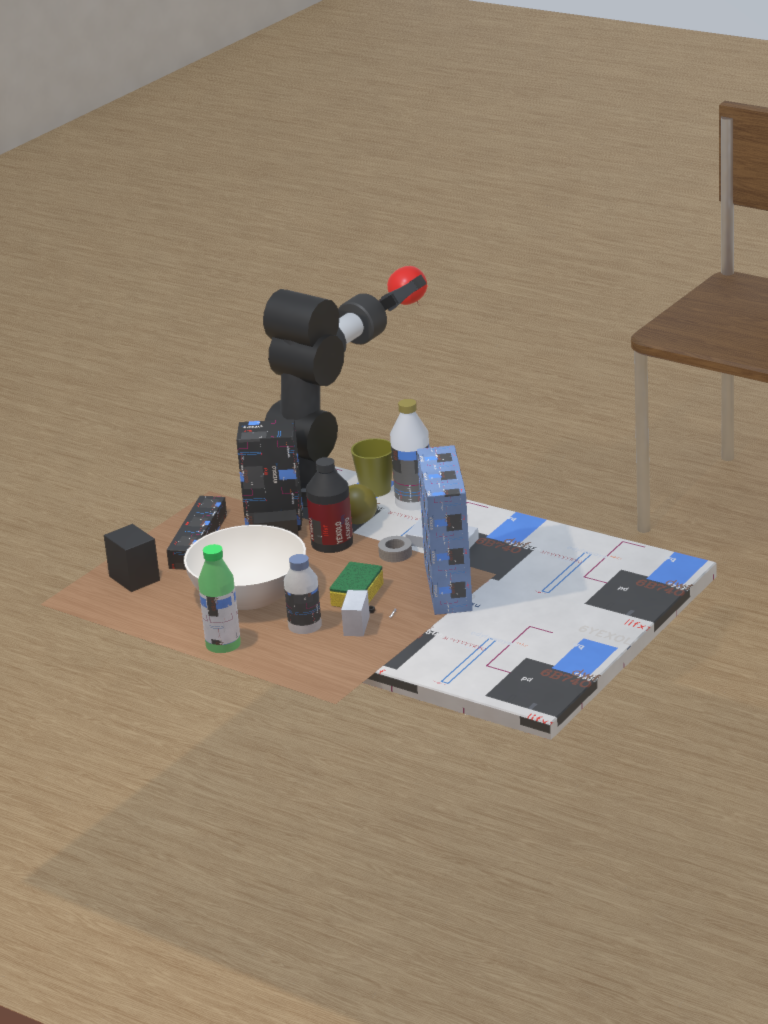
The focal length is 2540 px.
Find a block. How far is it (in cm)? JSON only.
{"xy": [355, 613], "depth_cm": 388.6}
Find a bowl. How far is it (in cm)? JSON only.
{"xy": [250, 561], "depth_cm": 408.6}
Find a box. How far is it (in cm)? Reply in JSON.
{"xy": [196, 528], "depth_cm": 416.6}
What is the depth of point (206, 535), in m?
4.06
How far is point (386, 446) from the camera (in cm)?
430.7
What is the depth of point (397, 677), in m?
3.79
